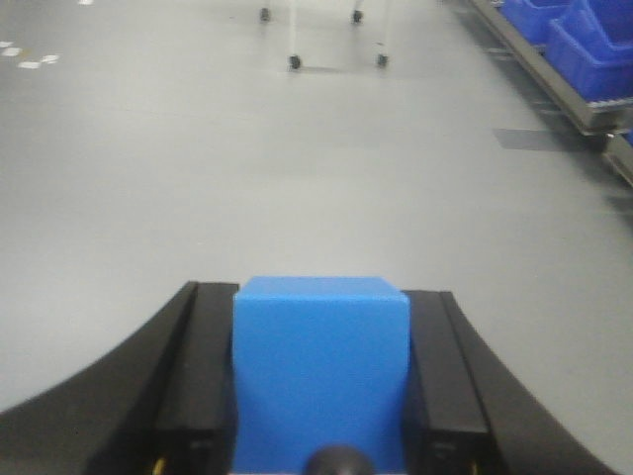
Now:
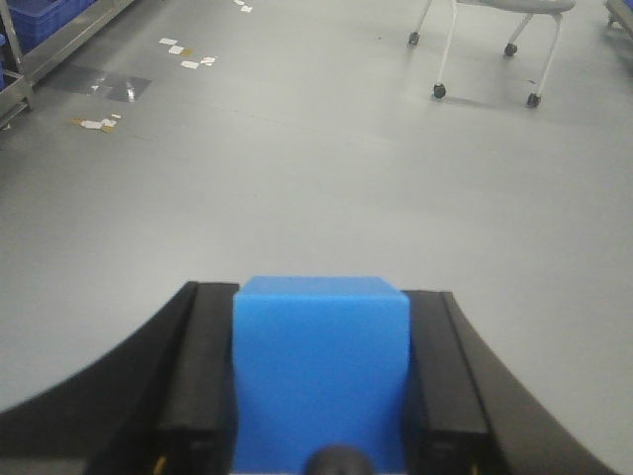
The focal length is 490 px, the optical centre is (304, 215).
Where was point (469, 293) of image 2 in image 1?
[348, 241]
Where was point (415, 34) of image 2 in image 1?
[266, 9]
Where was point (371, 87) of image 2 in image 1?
[231, 66]
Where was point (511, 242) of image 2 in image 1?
[378, 190]
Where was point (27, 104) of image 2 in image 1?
out of view
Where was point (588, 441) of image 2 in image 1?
hidden
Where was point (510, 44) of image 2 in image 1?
[356, 10]
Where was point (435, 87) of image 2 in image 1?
[291, 59]
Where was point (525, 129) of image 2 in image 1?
[377, 87]
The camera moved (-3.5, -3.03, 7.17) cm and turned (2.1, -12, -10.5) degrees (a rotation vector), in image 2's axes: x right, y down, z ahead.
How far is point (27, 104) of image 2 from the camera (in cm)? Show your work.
In image 1: out of view, so can't triangulate
Estimated depth ≈ 166.6 cm
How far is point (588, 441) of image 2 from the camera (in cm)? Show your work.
In image 1: hidden, so can't triangulate
Estimated depth ≈ 108.8 cm
